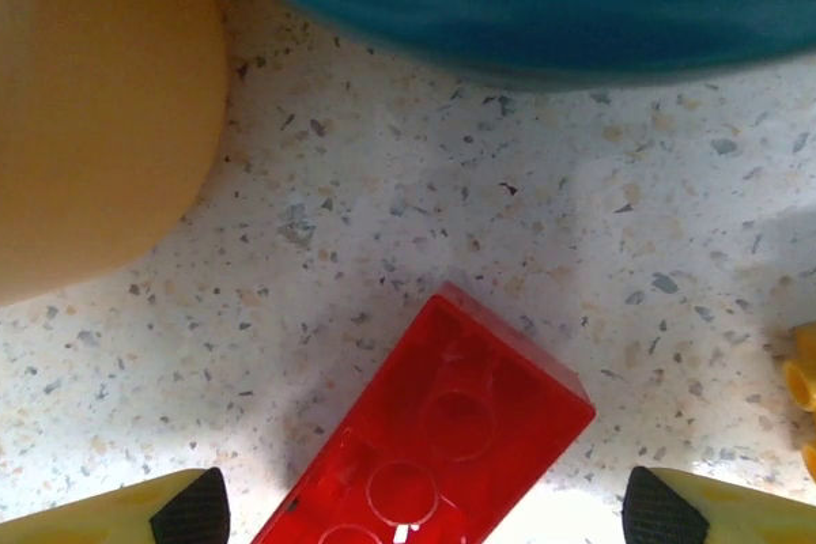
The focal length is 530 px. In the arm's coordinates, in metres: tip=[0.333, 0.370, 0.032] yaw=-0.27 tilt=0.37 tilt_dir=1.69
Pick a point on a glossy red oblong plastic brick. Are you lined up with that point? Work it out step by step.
Glossy red oblong plastic brick: at (416, 505)
Going straight down, the gripper lands at: (426, 496)
Error right in the picture ≈ -0.001 m
Error up in the picture ≈ 0.001 m
Picture right, in the arm's axes = (cos(yaw), sin(yaw)) = (cos(-0.27), sin(-0.27)) = (0.964, -0.267)
Picture up, in the arm's axes = (-sin(yaw), cos(yaw)) = (0.267, 0.964)
Move = error right * picture right + error up * picture up = -0.001 * (0.964, -0.267) + 0.001 * (0.267, 0.964) = (-0.001, 0.001) m
New position = tip + move = (0.333, 0.370) + (-0.001, 0.001) = (0.332, 0.371) m
Length of the move = sqrt((-0.001)^2 + 0.001^2) = 0.001 m
Lined up (within 0.02 m)? 0.001 < 0.02, so yes
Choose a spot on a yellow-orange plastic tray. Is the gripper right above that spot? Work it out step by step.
Yellow-orange plastic tray: at (76, 117)
Going straight down, the gripper lands at: (426, 496)
Error right in the picture ≈ -0.031 m
Error up in the picture ≈ 0.059 m
Picture right, in the arm's axes = (cos(yaw), sin(yaw)) = (cos(-0.27), sin(-0.27)) = (0.964, -0.267)
Picture up, in the arm's axes = (-sin(yaw), cos(yaw)) = (0.267, 0.964)
Move = error right * picture right + error up * picture up = -0.031 * (0.964, -0.267) + 0.059 * (0.267, 0.964) = (-0.014, 0.065) m
New position = tip + move = (0.333, 0.370) + (-0.014, 0.065) = (0.319, 0.435) m
Length of the move = sqrt((-0.014)^2 + 0.065^2) = 0.066 m
Lined up (within 0.02 m)? 0.066 >= 0.02, so no
